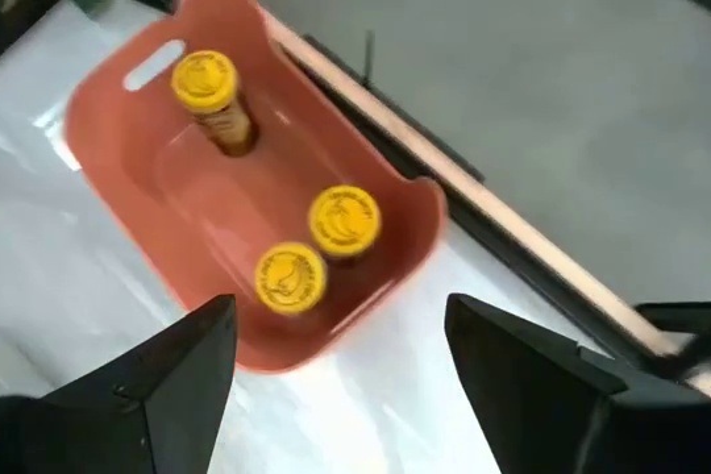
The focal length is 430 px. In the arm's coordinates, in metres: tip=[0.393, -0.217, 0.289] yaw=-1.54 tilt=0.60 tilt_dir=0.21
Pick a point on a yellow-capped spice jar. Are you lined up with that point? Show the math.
Yellow-capped spice jar: at (203, 80)
Spot straight below the gripper: (353, 328)
Error right in the picture ≈ -0.111 m
Error up in the picture ≈ 0.186 m
Picture right, in the arm's axes = (cos(yaw), sin(yaw)) = (cos(-1.54), sin(-1.54)) = (0.031, -1.000)
Picture up, in the arm's axes = (-sin(yaw), cos(yaw)) = (1.000, 0.031)
Move = error right * picture right + error up * picture up = -0.111 * (0.031, -1.000) + 0.186 * (1.000, 0.031) = (0.183, 0.117) m
Target = tip + move = (0.393, -0.217) + (0.183, 0.117) = (0.576, -0.100) m
Distance to move = sqrt(0.183^2 + 0.117^2) = 0.217 m
Lined up (within 0.02 m)? 0.217 >= 0.02, so no
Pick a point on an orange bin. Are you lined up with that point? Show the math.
Orange bin: at (207, 206)
Spot straight below the gripper: (353, 328)
Error right in the picture ≈ -0.145 m
Error up in the picture ≈ 0.123 m
Picture right, in the arm's axes = (cos(yaw), sin(yaw)) = (cos(-1.54), sin(-1.54)) = (0.031, -1.000)
Picture up, in the arm's axes = (-sin(yaw), cos(yaw)) = (1.000, 0.031)
Move = error right * picture right + error up * picture up = -0.145 * (0.031, -1.000) + 0.123 * (1.000, 0.031) = (0.119, 0.149) m
Target = tip + move = (0.393, -0.217) + (0.119, 0.149) = (0.512, -0.068) m
Distance to move = sqrt(0.119^2 + 0.149^2) = 0.191 m
Lined up (within 0.02 m)? 0.191 >= 0.02, so no
